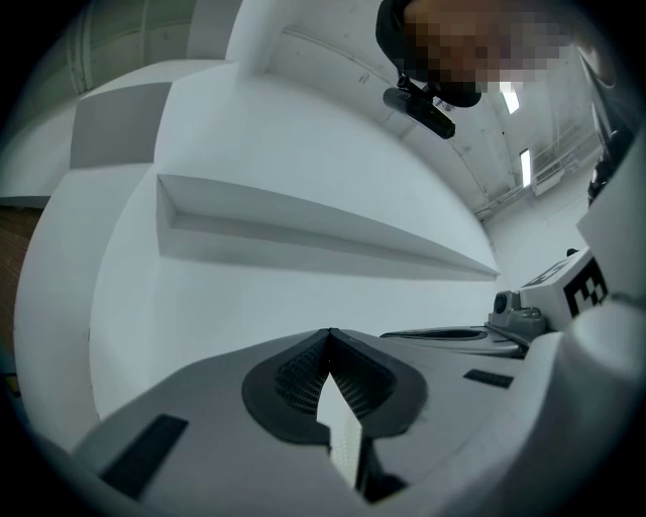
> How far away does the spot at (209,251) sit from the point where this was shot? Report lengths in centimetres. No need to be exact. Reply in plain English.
Along the camera's viewing axis, the spot at (209,251) is 37 cm out.
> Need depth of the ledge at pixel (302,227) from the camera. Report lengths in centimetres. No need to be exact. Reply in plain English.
The ledge at pixel (302,227) has a depth from the camera of 51 cm.
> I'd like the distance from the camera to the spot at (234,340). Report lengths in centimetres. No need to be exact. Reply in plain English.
From the lens, the spot at (234,340) is about 32 cm away.
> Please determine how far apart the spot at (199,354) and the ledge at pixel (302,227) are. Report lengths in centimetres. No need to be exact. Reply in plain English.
In the real scene, the spot at (199,354) and the ledge at pixel (302,227) are separated by 47 cm, point to point.
